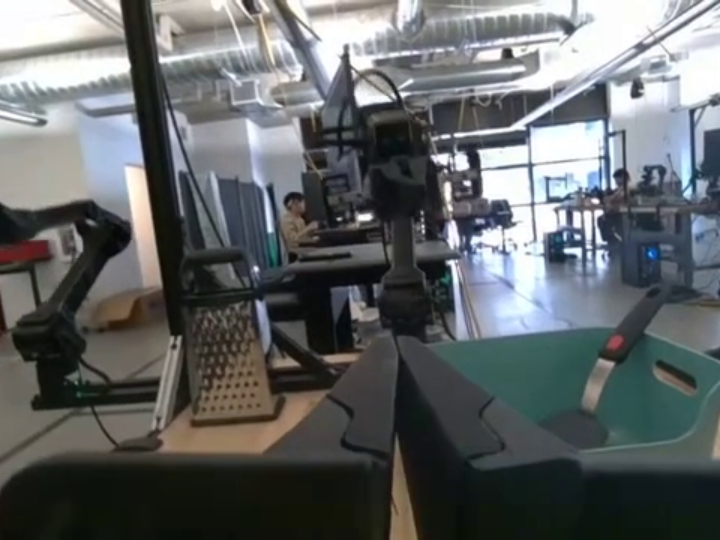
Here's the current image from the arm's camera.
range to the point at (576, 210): 502 cm
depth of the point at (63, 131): 473 cm
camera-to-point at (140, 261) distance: 518 cm
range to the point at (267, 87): 498 cm
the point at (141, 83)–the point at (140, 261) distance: 488 cm
